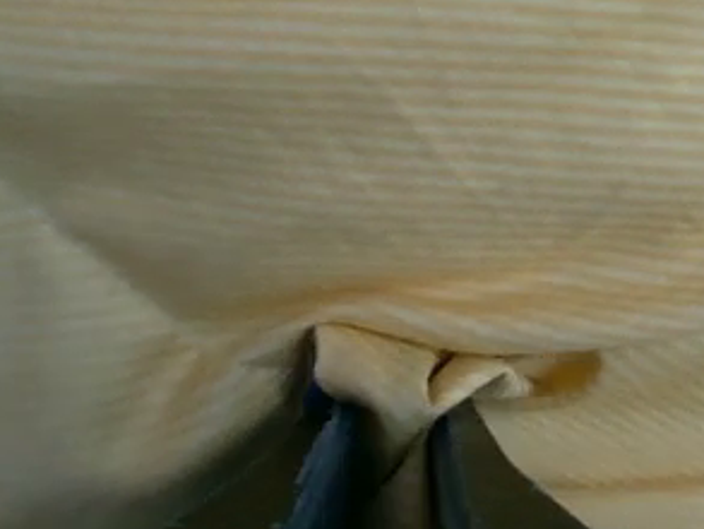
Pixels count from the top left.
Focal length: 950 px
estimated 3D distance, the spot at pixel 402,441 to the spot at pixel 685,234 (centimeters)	5.0
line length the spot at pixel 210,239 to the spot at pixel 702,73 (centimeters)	7.0
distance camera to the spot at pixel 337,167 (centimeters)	12.0
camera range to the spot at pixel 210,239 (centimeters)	12.1
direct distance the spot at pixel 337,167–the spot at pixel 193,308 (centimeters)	2.6
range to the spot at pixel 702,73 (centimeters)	12.9
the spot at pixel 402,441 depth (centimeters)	12.6
